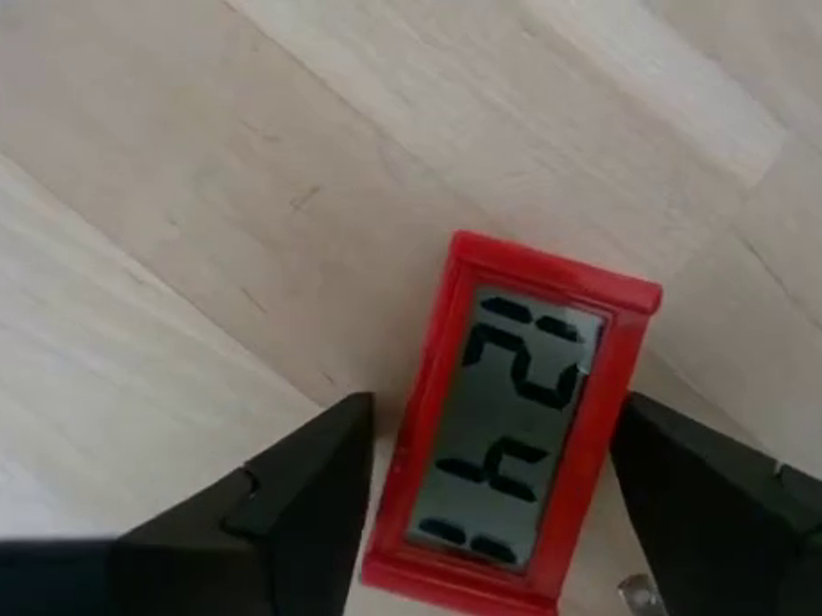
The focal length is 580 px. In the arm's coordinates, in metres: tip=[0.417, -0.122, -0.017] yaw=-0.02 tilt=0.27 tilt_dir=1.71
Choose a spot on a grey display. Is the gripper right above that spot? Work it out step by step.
Grey display: pixel (529, 337)
Where the gripper would land: (502, 419)
Error right in the picture ≈ 0.004 m
Error up in the picture ≈ 0.018 m
Picture right, in the arm's axes = (cos(yaw), sin(yaw)) = (cos(-0.02), sin(-0.02)) = (1.000, -0.020)
Picture up, in the arm's axes = (-sin(yaw), cos(yaw)) = (0.020, 1.000)
Move = error right * picture right + error up * picture up = 0.004 * (1.000, -0.020) + 0.018 * (0.020, 1.000) = (0.004, 0.018) m
Goal = tip + move = (0.417, -0.122) + (0.004, 0.018) = (0.421, -0.104) m
Length of the move = sqrt(0.004^2 + 0.018^2) = 0.018 m
Lined up (within 0.02 m)? 0.018 < 0.02, so yes
